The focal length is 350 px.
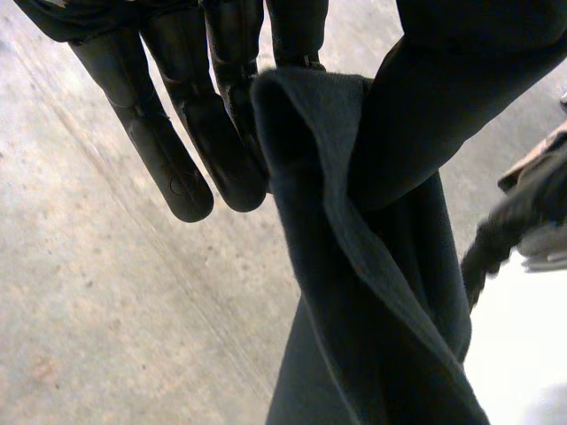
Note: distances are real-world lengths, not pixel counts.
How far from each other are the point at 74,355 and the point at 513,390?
2.056 ft

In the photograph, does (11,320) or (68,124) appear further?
(68,124)

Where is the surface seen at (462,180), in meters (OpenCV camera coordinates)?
(0.530, -0.106, 1.032)

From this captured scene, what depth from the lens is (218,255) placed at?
69.7 cm

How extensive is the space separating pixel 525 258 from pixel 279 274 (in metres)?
0.506

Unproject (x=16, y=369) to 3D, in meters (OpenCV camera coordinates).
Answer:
(-0.405, 0.233, 0.521)

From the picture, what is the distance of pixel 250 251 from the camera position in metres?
0.723

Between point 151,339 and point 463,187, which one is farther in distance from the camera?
point 463,187

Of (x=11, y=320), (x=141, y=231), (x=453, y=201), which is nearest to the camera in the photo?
(x=11, y=320)

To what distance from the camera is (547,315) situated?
49.6cm

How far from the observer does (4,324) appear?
539 millimetres

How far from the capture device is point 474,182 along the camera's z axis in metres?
1.046

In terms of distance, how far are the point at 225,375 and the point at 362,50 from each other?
104.6 centimetres

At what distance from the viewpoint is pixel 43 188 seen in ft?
2.111

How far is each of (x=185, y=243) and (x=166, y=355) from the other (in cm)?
20.9

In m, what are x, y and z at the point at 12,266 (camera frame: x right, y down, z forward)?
(-0.454, 0.085, 0.576)

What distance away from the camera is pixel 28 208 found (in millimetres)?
620

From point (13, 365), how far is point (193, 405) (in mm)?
279

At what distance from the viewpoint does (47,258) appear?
0.596m

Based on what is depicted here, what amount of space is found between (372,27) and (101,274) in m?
1.161

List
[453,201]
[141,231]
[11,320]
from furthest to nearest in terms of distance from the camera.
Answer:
[453,201]
[141,231]
[11,320]

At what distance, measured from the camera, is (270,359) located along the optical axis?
0.645 meters

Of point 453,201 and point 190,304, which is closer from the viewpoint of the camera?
point 190,304
